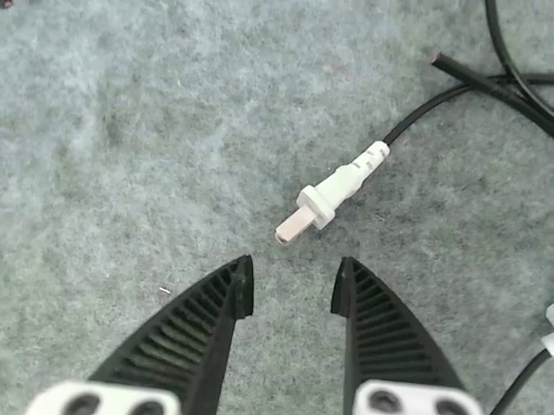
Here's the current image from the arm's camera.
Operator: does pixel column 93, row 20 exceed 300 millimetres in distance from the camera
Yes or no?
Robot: no
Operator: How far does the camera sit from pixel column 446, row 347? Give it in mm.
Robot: 158 millimetres
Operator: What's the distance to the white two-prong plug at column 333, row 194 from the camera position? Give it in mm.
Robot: 138 millimetres
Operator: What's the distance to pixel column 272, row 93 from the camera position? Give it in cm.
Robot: 15.3 centimetres
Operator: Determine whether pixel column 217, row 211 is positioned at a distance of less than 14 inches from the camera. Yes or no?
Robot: yes
